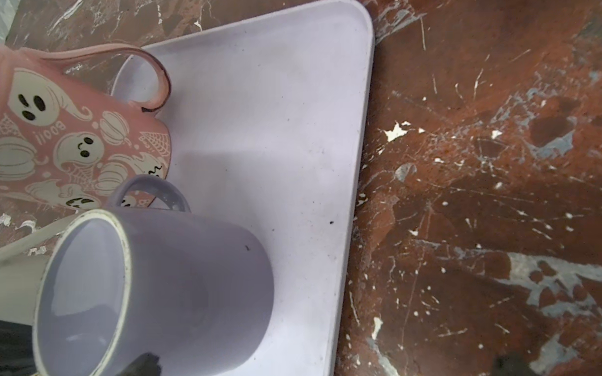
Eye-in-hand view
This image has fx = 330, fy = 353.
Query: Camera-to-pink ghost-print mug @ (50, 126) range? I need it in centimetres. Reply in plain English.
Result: Looking through the camera, the pink ghost-print mug @ (50, 126) is about 21.4 centimeters away.
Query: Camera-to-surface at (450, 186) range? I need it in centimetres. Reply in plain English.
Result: Looking through the camera, the surface at (450, 186) is about 16.7 centimeters away.
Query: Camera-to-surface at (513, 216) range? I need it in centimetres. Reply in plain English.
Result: Looking through the camera, the surface at (513, 216) is about 14.9 centimeters away.
